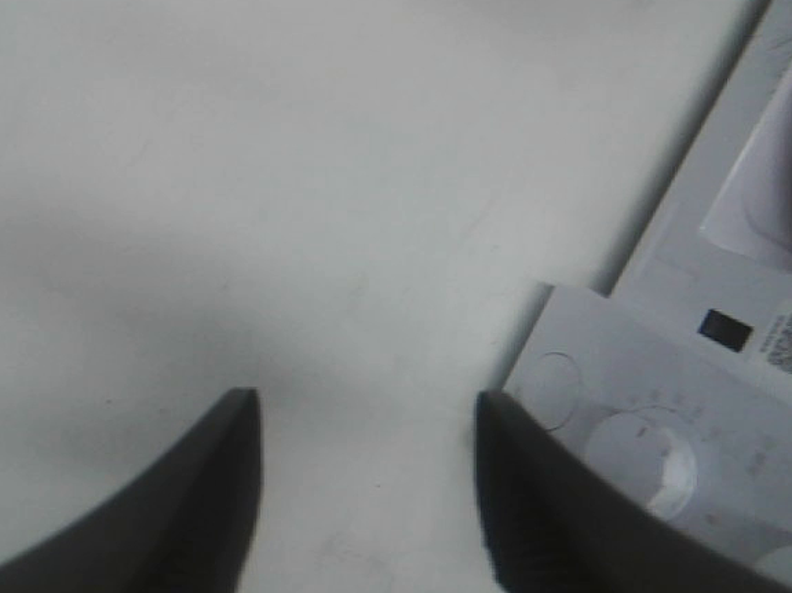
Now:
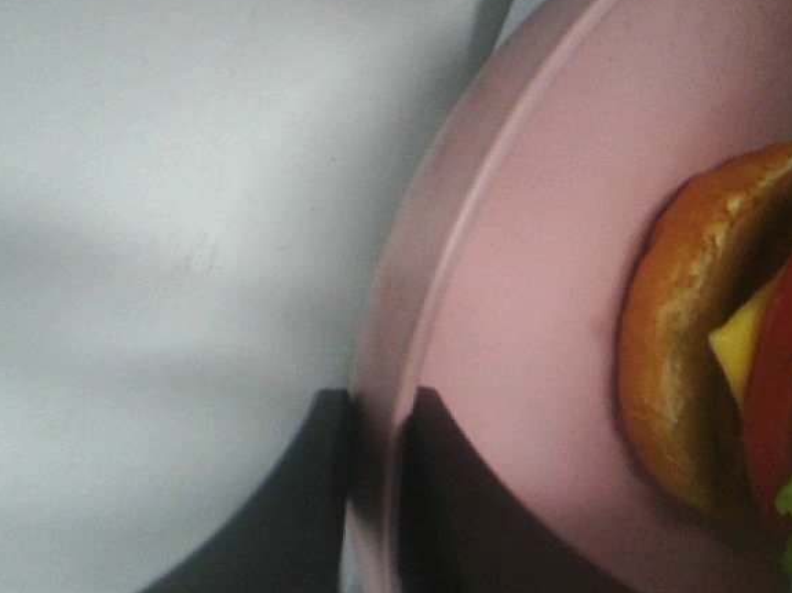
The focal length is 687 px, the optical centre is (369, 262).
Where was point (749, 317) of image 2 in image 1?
out of view
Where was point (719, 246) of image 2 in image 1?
out of view
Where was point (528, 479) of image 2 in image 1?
out of view
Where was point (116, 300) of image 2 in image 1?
[629, 1]
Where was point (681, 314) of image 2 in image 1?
out of view
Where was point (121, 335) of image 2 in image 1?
[627, 22]
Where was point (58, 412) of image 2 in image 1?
[592, 62]
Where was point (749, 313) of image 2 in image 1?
out of view
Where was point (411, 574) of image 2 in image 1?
on the gripper
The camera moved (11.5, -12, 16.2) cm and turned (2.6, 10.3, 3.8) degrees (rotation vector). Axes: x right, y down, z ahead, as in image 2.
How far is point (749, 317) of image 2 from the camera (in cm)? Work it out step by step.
Same point in image 1: out of view, so can't triangulate
Estimated depth: about 14.2 cm
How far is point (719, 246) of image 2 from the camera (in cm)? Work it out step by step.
Same point in image 1: out of view, so can't triangulate
Estimated depth: about 15.2 cm
